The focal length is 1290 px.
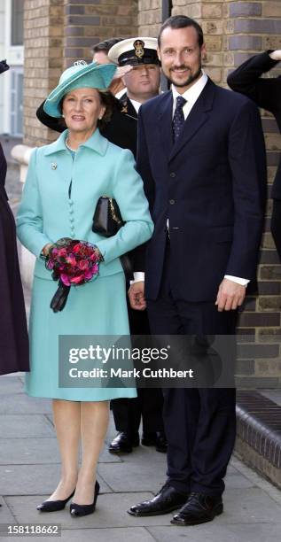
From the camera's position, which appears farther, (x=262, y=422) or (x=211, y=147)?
(x=262, y=422)

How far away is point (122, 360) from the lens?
206 inches

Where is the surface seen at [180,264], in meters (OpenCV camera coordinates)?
(0.16, -0.03, 5.16)

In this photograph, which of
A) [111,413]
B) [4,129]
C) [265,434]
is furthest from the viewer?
[4,129]

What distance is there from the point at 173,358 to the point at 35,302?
62cm

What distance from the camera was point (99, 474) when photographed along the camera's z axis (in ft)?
19.5

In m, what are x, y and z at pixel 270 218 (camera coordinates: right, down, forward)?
(0.67, -0.27, 6.67)

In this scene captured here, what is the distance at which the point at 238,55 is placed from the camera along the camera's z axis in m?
6.80

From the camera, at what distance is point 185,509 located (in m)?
5.20

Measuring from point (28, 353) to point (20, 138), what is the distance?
114ft

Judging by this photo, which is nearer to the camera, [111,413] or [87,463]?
[87,463]

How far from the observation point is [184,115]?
17.1ft

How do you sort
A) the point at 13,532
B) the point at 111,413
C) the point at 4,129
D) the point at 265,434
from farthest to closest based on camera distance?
1. the point at 4,129
2. the point at 111,413
3. the point at 265,434
4. the point at 13,532

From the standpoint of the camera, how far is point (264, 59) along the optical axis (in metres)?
5.94

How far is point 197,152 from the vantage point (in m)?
5.10

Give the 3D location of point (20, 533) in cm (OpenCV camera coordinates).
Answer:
(-46, 102, 498)

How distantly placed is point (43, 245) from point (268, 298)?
7.26ft

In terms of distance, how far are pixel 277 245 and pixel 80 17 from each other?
5005 mm

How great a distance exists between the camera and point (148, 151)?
17.6 feet

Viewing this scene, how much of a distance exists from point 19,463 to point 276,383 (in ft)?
5.64

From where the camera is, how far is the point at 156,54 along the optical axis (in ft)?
20.4

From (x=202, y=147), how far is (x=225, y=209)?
0.26 meters

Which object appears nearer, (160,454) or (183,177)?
(183,177)
